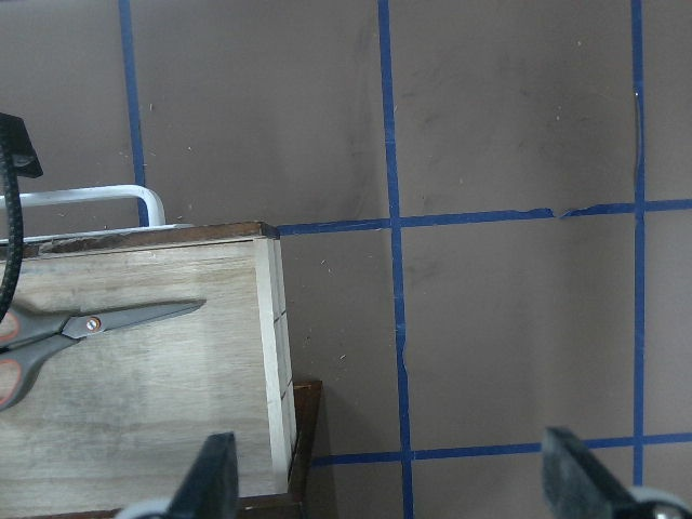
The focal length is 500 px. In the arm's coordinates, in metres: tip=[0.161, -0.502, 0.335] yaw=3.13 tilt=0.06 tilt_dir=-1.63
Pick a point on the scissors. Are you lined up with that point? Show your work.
Scissors: pixel (32, 337)
Spot straight below the gripper: (362, 305)
Offset right in the image ≈ -0.246 m
Offset up in the image ≈ -0.002 m
Image right, in the arm's axes = (cos(yaw), sin(yaw)) = (cos(3.13), sin(3.13)) = (-1.000, 0.012)
Image up, in the arm's axes = (-sin(yaw), cos(yaw)) = (-0.012, -1.000)
Move = offset right × image right + offset up × image up = -0.246 × (-1.000, 0.012) + (-0.002) × (-0.012, -1.000) = (0.246, -0.001) m
Goal = tip + move = (0.161, -0.502) + (0.246, -0.001) = (0.407, -0.503) m
Length of the move = √(0.246² + (-0.001)²) = 0.246 m
Lined up (within 0.02 m)? 0.246 ≥ 0.02, so no
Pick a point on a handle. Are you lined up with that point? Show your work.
Handle: pixel (20, 364)
Spot straight below the gripper: (362, 305)
Offset right in the image ≈ -0.256 m
Offset up in the image ≈ -0.022 m
Image right, in the arm's axes = (cos(yaw), sin(yaw)) = (cos(3.13), sin(3.13)) = (-1.000, 0.012)
Image up, in the arm's axes = (-sin(yaw), cos(yaw)) = (-0.012, -1.000)
Move = offset right × image right + offset up × image up = -0.256 × (-1.000, 0.012) + (-0.022) × (-0.012, -1.000) = (0.256, 0.019) m
Goal = tip + move = (0.161, -0.502) + (0.256, 0.019) = (0.417, -0.483) m
Length of the move = √(0.256² + 0.019²) = 0.257 m
Lined up (within 0.02 m)? 0.257 ≥ 0.02, so no
